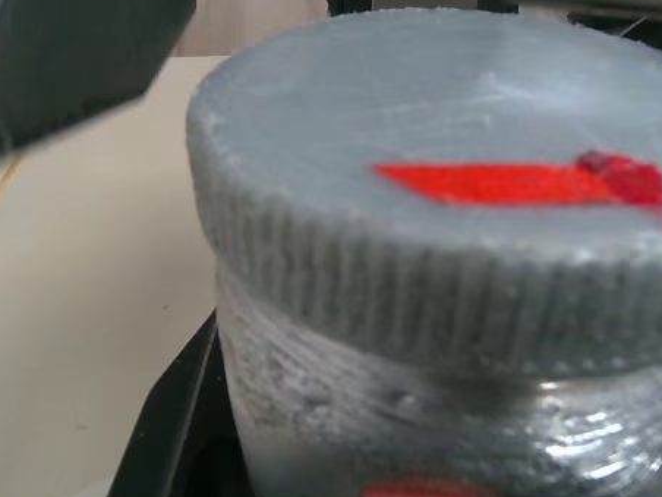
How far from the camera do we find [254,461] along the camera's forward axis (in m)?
0.061

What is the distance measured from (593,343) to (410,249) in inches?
0.73

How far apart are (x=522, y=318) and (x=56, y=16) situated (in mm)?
51

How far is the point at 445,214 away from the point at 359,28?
0.095 ft

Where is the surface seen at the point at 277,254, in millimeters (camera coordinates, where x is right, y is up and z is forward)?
(-5, -1, 53)

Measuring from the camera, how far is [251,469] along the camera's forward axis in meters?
0.062

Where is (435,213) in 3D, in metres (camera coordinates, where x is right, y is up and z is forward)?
(0.009, 0.003, 0.048)

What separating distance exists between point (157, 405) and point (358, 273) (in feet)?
0.102

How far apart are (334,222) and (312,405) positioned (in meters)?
0.019

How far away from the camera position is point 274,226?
5.1 centimetres

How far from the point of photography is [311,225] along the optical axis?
0.049 m

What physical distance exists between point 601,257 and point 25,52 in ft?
0.171

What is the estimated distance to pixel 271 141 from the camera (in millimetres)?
56

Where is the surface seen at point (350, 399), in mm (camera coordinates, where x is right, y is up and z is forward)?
(2, -15, 56)

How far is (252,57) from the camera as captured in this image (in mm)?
62

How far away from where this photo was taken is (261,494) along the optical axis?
0.202 ft

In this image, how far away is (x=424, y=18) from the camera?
6.9 cm

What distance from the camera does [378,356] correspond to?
0.055m
